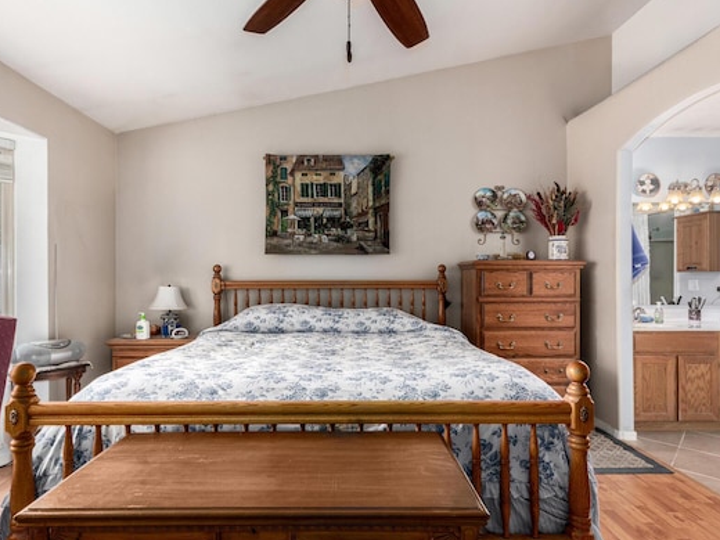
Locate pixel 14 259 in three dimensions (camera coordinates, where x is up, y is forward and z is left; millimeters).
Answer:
(70, 3288, 2339)

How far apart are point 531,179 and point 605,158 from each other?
0.66 metres

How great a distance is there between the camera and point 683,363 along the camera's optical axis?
391 centimetres

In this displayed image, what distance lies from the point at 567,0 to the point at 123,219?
3852mm

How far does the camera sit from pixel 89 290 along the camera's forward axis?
3798mm

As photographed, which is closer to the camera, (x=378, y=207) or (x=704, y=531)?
(x=704, y=531)

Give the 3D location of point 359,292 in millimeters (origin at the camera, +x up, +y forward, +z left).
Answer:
(-196, 4268, 8)

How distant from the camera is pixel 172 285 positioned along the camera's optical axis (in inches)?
165

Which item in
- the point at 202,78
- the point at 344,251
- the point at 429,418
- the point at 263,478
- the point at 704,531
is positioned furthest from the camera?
the point at 344,251

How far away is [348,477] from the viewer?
4.11 ft

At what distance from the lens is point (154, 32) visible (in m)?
2.79

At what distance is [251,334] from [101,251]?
4.95 ft

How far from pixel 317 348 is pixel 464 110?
8.58 ft

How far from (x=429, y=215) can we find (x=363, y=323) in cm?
121

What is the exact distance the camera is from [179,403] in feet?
5.07

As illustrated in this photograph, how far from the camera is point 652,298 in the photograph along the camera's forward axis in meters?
4.53

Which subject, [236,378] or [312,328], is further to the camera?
[312,328]

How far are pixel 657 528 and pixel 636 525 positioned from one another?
0.29 feet

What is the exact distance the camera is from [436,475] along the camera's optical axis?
126cm

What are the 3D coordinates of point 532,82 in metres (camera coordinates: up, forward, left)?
(1.64, 4.39, -1.51)

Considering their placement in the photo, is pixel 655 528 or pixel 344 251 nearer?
pixel 655 528

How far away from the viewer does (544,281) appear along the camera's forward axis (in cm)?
387

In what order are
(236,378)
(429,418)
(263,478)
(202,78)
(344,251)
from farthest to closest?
(344,251) > (202,78) > (236,378) > (429,418) > (263,478)
